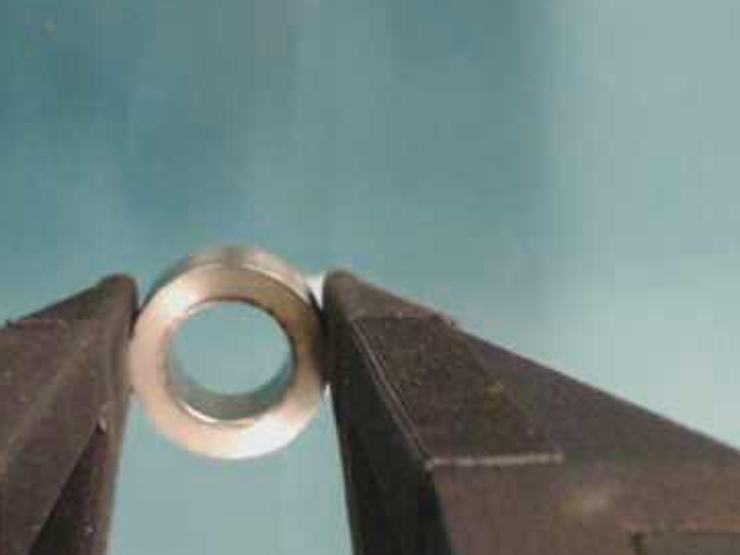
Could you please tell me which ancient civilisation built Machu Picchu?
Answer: The Inca
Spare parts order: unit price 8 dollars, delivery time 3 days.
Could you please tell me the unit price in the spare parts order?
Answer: 8 dollars
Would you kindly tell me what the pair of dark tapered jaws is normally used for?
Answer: Gripping and holding objects
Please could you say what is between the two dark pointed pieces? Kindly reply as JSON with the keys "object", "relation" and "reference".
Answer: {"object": "shiny metal ring", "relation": "between", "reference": "two dark pointed pieces"}
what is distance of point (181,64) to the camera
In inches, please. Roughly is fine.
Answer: About 7 in
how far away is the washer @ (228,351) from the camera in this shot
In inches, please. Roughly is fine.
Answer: About 8 in
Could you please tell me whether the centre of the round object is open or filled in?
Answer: Open
